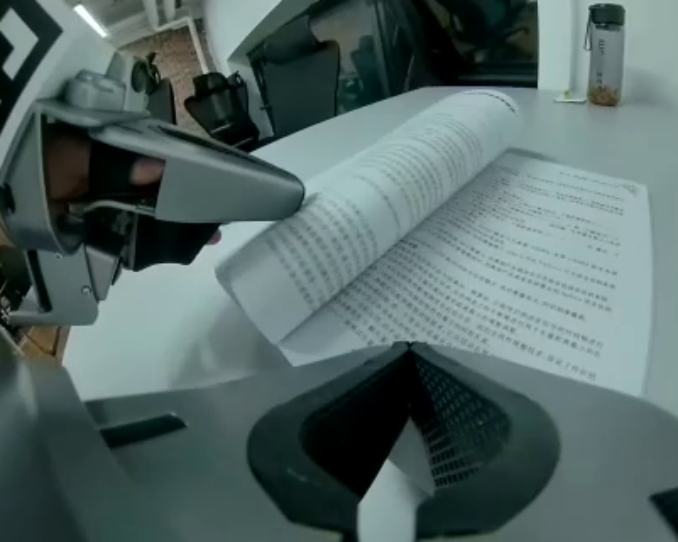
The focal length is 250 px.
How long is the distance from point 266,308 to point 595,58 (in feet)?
2.043

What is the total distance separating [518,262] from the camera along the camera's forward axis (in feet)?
0.404

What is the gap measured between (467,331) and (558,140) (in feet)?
0.927

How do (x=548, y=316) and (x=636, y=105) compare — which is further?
(x=636, y=105)

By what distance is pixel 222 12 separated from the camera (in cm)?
180.7

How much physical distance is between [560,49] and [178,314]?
817 millimetres

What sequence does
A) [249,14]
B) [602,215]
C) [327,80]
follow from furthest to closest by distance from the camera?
[249,14] → [327,80] → [602,215]

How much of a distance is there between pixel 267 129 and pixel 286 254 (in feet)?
11.404

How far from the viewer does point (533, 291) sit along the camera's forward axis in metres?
0.108

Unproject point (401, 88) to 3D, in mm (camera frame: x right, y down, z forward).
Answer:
(304, -1009, 1158)

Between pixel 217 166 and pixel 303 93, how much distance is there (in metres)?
1.249

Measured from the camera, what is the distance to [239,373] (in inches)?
6.09

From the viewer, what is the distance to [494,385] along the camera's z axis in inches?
2.72

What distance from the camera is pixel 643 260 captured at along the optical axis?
83 mm

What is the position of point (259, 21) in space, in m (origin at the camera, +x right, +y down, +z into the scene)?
(-0.694, -1.690, 1.319)

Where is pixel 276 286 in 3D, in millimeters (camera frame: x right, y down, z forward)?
(-33, 8, 139)

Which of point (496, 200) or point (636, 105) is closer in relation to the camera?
point (496, 200)

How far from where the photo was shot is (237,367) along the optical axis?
0.521ft

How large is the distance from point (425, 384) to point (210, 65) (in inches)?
172.99

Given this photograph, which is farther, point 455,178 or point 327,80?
point 327,80

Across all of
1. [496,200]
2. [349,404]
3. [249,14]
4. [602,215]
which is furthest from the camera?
[249,14]

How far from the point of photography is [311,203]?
151 mm

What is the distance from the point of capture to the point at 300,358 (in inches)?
6.01
